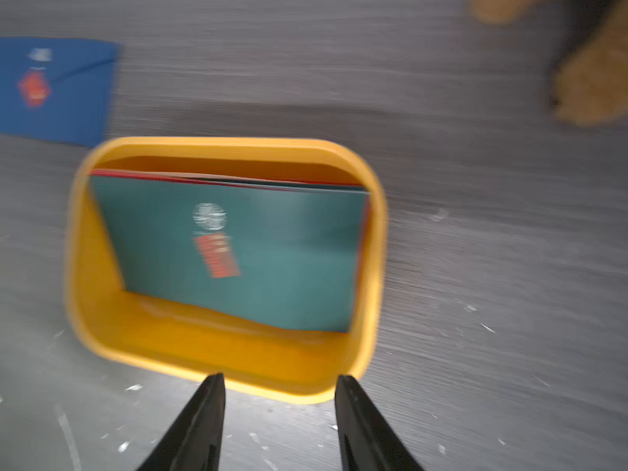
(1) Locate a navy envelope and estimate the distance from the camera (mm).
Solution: (44, 89), 287 mm
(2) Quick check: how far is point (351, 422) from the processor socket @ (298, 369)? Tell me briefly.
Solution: I don't see the processor socket anywhere in the frame.
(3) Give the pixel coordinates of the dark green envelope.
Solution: (247, 252)
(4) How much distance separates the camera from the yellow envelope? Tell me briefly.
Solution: This image doesn't seem to have a yellow envelope in it.
